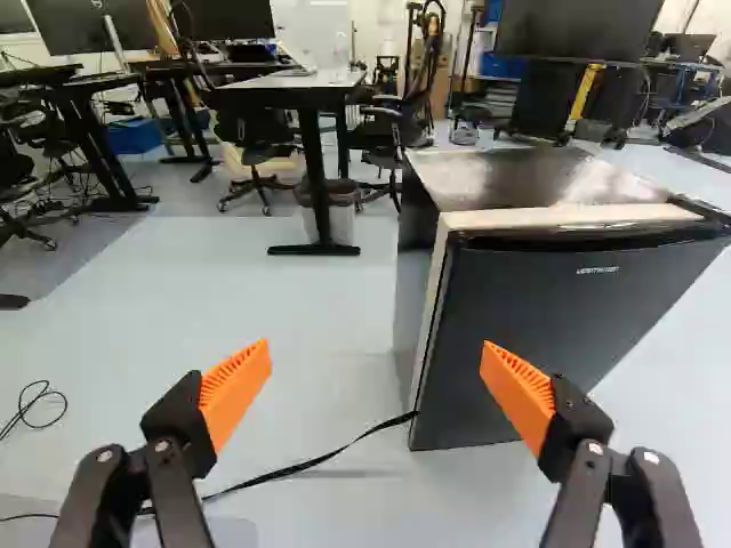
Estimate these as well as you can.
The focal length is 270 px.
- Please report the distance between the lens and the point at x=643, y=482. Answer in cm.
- Its depth is about 9.0 cm.
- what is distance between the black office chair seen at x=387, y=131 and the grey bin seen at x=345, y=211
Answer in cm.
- Close to 61.1 cm.
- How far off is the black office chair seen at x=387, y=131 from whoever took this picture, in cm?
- 168.2 cm, roughly.
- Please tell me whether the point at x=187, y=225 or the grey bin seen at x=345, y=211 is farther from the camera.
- I'd go with the point at x=187, y=225.
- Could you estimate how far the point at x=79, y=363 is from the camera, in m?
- It's roughly 1.115 m from the lens.
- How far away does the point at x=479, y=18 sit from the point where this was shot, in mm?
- I'd say 3387 mm.
